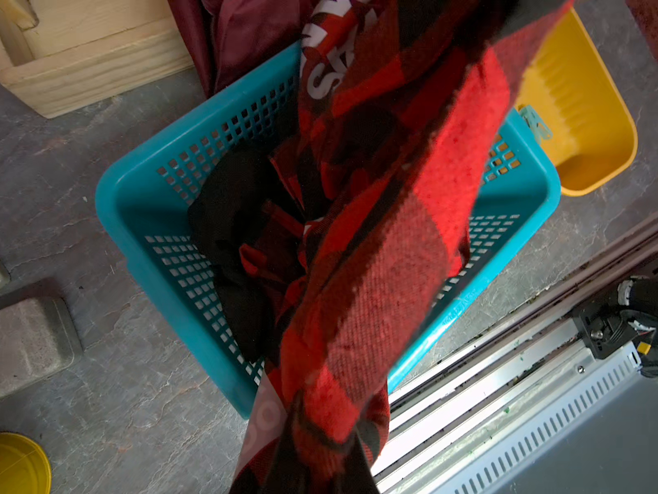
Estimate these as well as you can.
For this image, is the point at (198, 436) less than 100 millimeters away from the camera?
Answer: nope
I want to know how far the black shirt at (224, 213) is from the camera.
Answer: approximately 214 millimeters
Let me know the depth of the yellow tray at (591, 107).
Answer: approximately 396 millimeters
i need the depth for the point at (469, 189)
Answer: approximately 62 millimeters
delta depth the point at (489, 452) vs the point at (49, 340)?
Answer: approximately 111 millimeters
